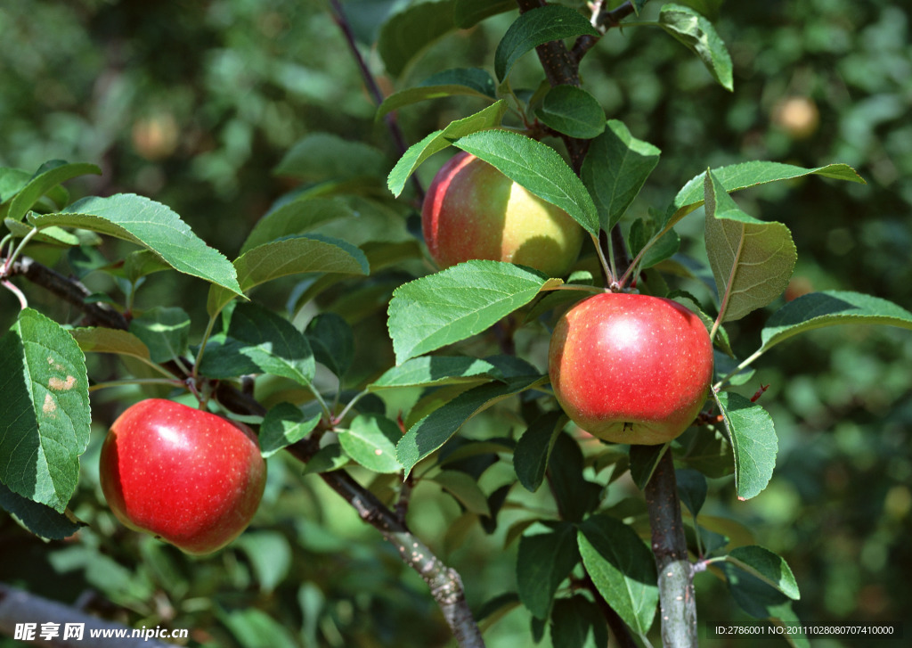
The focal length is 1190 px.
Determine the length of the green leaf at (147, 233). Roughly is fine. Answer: Approx. 9 cm
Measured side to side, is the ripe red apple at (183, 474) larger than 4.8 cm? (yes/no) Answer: Yes
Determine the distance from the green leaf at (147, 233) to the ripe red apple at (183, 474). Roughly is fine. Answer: Approx. 12 cm
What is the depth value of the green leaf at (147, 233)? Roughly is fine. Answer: Approx. 50 cm
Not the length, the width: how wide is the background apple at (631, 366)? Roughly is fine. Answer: Approx. 7 cm
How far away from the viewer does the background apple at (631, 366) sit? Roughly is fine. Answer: Approx. 49 cm
